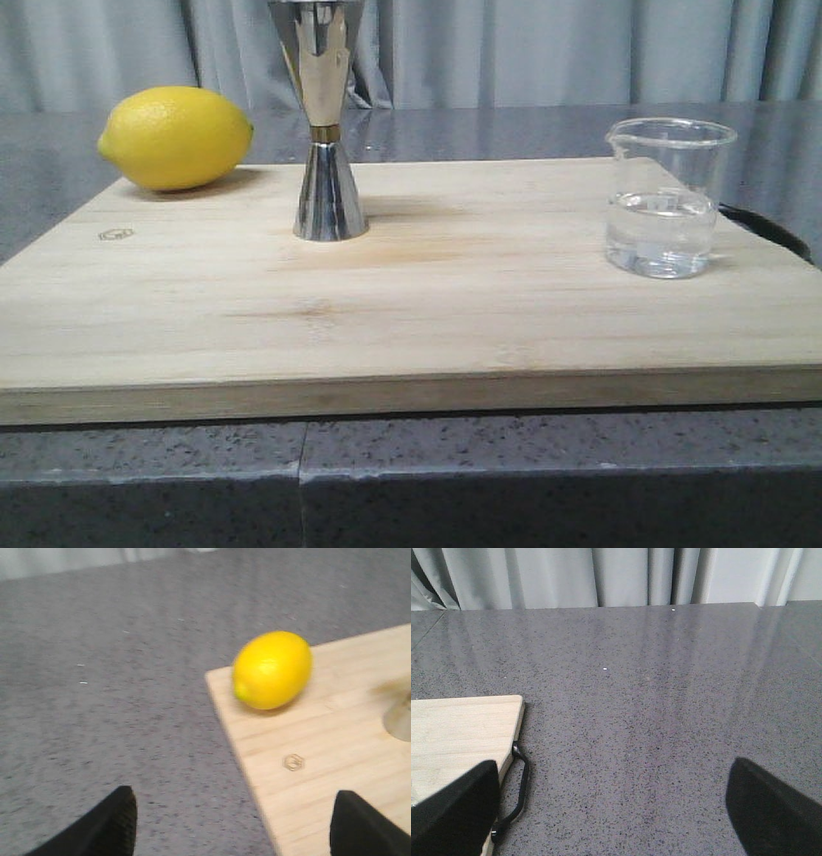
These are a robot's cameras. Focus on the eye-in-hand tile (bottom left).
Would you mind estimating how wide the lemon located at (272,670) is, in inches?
2.8 inches
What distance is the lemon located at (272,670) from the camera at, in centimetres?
30.0 centimetres
